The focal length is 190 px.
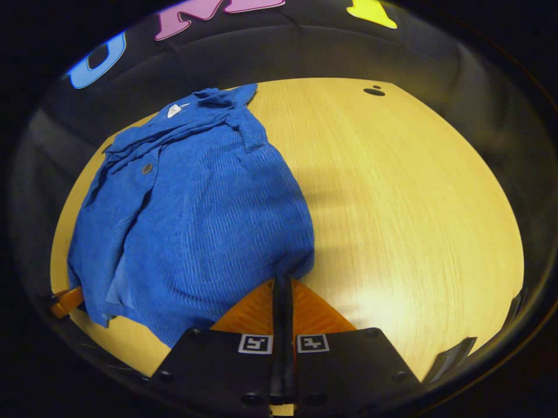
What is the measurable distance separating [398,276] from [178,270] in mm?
196

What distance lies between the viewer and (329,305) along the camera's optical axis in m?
0.101

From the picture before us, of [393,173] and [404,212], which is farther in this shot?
[393,173]

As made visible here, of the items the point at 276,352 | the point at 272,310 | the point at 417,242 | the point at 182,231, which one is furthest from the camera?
the point at 182,231

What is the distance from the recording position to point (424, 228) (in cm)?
14.6

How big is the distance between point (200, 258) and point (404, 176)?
24.2 cm

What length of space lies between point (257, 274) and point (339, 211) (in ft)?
0.325

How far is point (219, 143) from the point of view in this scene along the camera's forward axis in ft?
0.818

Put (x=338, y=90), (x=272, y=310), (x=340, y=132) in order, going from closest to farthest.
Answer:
(x=272, y=310) → (x=340, y=132) → (x=338, y=90)

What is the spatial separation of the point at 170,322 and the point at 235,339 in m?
0.102

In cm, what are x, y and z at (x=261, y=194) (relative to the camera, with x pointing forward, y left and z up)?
(18.2, 1.7, 1.7)

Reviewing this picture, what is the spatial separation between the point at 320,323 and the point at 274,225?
0.326 ft

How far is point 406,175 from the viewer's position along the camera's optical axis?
183 mm

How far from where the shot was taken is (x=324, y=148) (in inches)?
8.79

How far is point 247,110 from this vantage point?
0.285 m

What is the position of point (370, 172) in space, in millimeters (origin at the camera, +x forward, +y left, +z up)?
(192, -105, 48)

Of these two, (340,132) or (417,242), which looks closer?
(417,242)

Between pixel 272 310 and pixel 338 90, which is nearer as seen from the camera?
pixel 272 310

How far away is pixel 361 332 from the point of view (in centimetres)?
6.3

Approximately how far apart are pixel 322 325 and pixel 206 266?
0.109m

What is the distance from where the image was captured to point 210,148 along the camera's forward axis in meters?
0.245

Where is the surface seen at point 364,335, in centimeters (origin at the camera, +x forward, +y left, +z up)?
(6.0, -4.0, -6.6)

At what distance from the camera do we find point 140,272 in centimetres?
14.3
